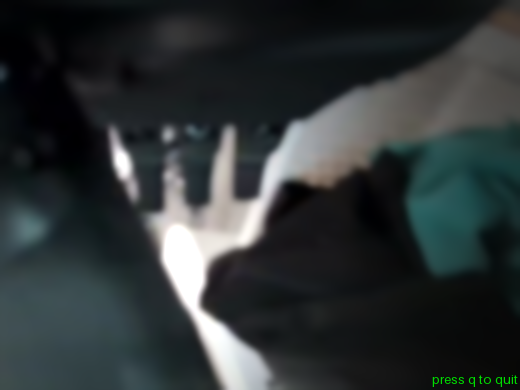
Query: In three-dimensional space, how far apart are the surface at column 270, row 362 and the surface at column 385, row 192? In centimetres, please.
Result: 14.3 centimetres
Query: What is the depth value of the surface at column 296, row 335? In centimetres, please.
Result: 25.6 centimetres
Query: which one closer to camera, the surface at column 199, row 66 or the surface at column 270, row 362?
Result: the surface at column 199, row 66
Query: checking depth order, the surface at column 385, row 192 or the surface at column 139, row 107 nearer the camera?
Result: the surface at column 139, row 107
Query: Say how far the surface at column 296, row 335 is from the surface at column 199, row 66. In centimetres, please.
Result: 22.4 centimetres
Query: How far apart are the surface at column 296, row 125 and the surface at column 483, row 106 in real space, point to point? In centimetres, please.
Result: 13.3 centimetres
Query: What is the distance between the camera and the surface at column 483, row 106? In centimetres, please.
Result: 32.2 centimetres
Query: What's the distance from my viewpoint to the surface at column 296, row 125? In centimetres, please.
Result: 31.8 centimetres
